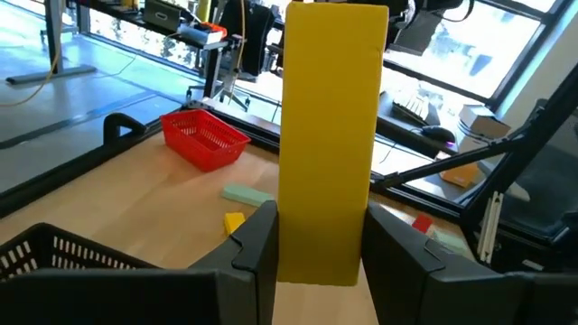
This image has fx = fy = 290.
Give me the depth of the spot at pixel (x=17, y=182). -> about 1.5 m
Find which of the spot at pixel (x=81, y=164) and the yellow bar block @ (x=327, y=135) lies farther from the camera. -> the spot at pixel (x=81, y=164)
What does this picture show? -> A gripper holds a long yellow block above a light wooden tabletop with baskets and small blocks, in a bright room with office furniture and windows.
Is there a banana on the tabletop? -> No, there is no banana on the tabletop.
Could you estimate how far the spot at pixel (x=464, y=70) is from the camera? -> about 3.1 m
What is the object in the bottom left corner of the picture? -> It is a black plastic basket with slots in its side.
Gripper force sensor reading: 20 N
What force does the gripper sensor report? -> 20 N
